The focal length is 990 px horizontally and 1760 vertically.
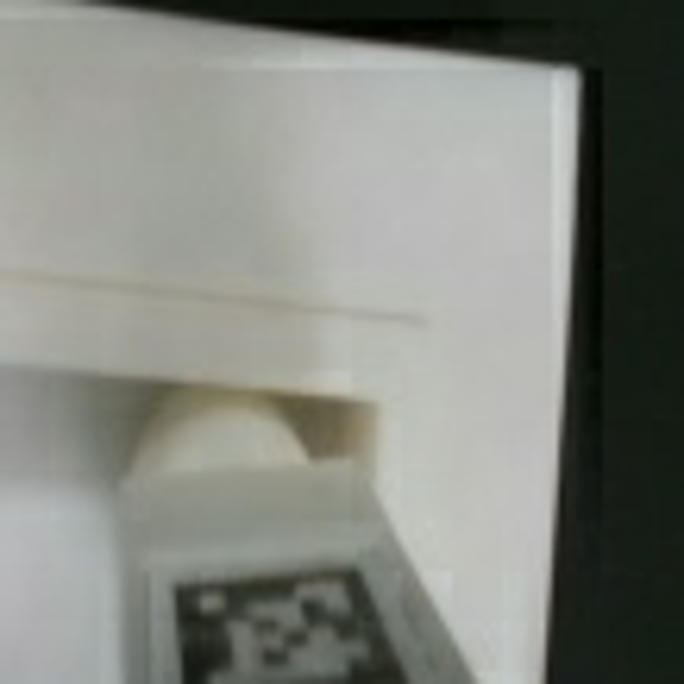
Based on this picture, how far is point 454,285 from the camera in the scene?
13.7cm

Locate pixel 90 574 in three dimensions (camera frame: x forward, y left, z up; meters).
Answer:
(0.155, 0.040, -0.021)

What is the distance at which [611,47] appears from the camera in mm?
169

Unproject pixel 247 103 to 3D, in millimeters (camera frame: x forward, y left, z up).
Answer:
(130, 12, 17)

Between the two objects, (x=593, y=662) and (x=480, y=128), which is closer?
(x=480, y=128)

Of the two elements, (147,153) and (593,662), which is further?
(593,662)

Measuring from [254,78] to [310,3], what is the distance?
0.031 meters

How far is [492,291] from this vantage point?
13.9 centimetres

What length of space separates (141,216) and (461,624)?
5.5 centimetres

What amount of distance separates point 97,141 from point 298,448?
36 millimetres

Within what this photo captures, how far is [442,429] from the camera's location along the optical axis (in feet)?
0.454

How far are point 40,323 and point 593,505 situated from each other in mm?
97

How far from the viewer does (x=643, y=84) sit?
0.559ft

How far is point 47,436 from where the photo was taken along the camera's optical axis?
152 mm

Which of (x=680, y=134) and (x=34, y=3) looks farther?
(x=680, y=134)

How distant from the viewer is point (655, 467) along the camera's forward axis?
176 mm

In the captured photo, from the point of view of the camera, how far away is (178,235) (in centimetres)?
13.0

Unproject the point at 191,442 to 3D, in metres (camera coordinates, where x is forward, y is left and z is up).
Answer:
(0.138, 0.021, -0.008)

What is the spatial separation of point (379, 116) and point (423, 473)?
0.028 m

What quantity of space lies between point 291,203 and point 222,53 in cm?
1.4

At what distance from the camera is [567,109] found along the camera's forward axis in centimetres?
13.9
